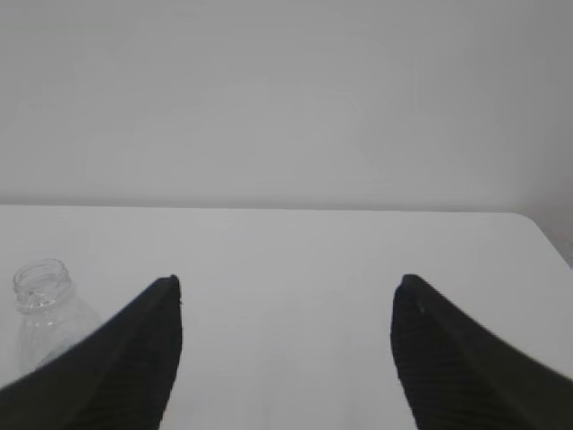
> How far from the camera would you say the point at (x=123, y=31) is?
About 547 mm
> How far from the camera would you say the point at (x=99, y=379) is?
About 72 mm
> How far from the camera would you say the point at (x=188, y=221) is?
About 624 mm
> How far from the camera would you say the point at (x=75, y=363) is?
About 77 mm
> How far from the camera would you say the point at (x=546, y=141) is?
About 598 mm
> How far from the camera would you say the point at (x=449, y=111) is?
About 584 mm
